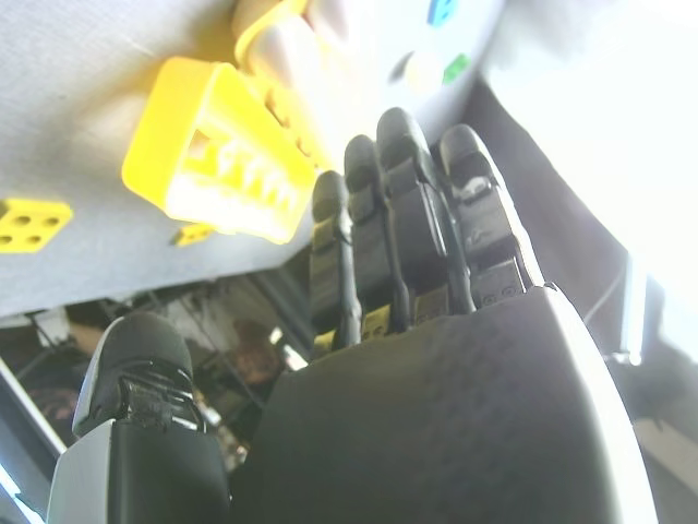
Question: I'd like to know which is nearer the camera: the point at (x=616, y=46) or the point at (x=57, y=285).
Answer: The point at (x=57, y=285).

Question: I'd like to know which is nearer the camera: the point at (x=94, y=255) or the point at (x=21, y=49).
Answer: The point at (x=21, y=49).

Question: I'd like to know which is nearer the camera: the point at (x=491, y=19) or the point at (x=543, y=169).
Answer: The point at (x=491, y=19).

